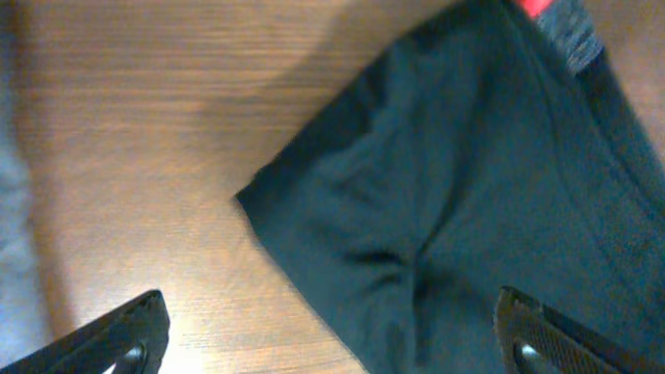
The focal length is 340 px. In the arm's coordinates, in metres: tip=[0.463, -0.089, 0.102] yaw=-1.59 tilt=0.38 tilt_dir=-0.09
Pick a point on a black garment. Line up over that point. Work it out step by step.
Black garment: pixel (468, 182)
Going straight down, the gripper lands at: (326, 230)
Error right in the picture ≈ 0.085 m
Error up in the picture ≈ 0.029 m
Picture right, in the arm's axes = (cos(yaw), sin(yaw)) = (cos(-1.59), sin(-1.59)) = (-0.019, -1.000)
Picture up, in the arm's axes = (-sin(yaw), cos(yaw)) = (1.000, -0.019)
Move = error right * picture right + error up * picture up = 0.085 * (-0.019, -1.000) + 0.029 * (1.000, -0.019) = (0.027, -0.086) m
New position = tip + move = (0.463, -0.089) + (0.027, -0.086) = (0.490, -0.175) m
Length of the move = sqrt(0.027^2 + (-0.086)^2) = 0.090 m
Lined up already (within 0.02 m)? 0.090 >= 0.02, so no
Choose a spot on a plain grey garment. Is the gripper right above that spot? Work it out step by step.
Plain grey garment: pixel (24, 317)
Going straight down, the gripper lands at: (326, 230)
Error right in the picture ≈ -0.170 m
Error up in the picture ≈ -0.047 m
Picture right, in the arm's axes = (cos(yaw), sin(yaw)) = (cos(-1.59), sin(-1.59)) = (-0.019, -1.000)
Picture up, in the arm's axes = (-sin(yaw), cos(yaw)) = (1.000, -0.019)
Move = error right * picture right + error up * picture up = -0.170 * (-0.019, -1.000) + (-0.047) * (1.000, -0.019) = (-0.044, 0.171) m
New position = tip + move = (0.463, -0.089) + (-0.044, 0.171) = (0.419, 0.082) m
Length of the move = sqrt((-0.044)^2 + 0.171^2) = 0.177 m
Lined up (within 0.02 m)? 0.177 >= 0.02, so no
